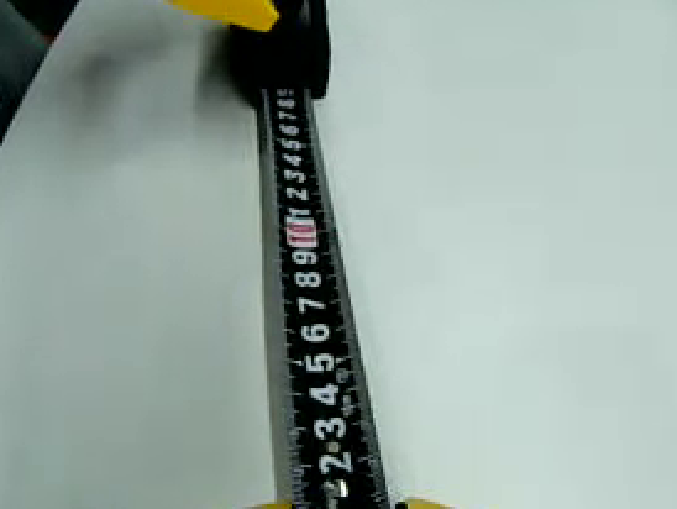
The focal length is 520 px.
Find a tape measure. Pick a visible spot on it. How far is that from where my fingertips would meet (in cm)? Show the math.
Where the fingertips would meet: pixel (365, 479), depth ~ 12.5 cm
Tape measure: pixel (317, 361), depth ~ 14.6 cm
Forward = object depth - fingertip depth = 14.6 - 12.5 = 2.1 cm
Right of the fingertips ~ -1.3 cm
Down from the fingertips ~ -2.7 cm
Distance = sqrt(forward**2 + right**2 + down**2) = sqrt(2.1**2 + (-1.3)**2 + (-2.7)**2) = 3.7 cm
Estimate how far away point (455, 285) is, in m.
0.176
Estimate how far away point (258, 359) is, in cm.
16.3
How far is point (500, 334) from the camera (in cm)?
16.4
